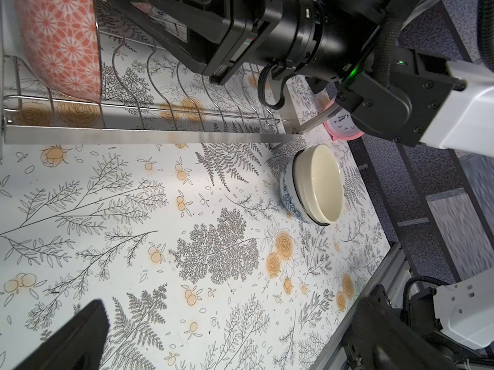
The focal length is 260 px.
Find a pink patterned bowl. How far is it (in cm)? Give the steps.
Pixel: (59, 18)
Opposite edges: (18, 27), (95, 16)
Apparent size = √((95 − 18)² + (27 − 16)²) = 78 px
Actual size ≈ 4.7 cm
Depth = focal length × actual size ÷ apparent size = 260 × 4.7 ÷ 78 = 15.7 cm
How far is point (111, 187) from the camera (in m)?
0.260
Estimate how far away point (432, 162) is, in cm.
63.5
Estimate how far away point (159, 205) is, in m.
0.287
